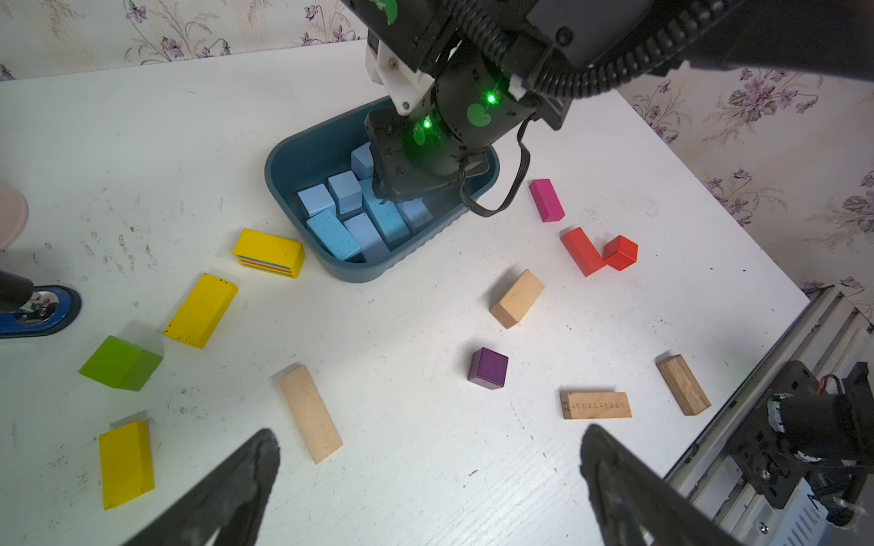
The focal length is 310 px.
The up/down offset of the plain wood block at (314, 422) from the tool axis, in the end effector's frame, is 0.143 m down.
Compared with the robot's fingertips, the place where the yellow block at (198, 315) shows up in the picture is higher.
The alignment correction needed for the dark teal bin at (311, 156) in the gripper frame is 0.136 m to the left and 0.037 m up.
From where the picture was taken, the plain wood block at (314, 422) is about 0.266 m away.
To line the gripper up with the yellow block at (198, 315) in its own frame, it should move 0.212 m to the left and 0.074 m down.
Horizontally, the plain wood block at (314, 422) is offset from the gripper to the left.
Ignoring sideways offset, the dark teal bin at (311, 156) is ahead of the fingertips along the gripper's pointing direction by 0.300 m.
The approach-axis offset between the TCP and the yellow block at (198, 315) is 0.169 m.
